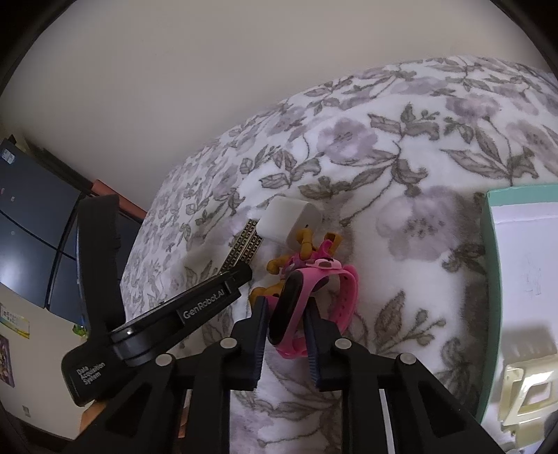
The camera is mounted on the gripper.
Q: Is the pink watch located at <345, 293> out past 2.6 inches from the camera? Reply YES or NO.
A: YES
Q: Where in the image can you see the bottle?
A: I don't see the bottle anywhere in the frame.
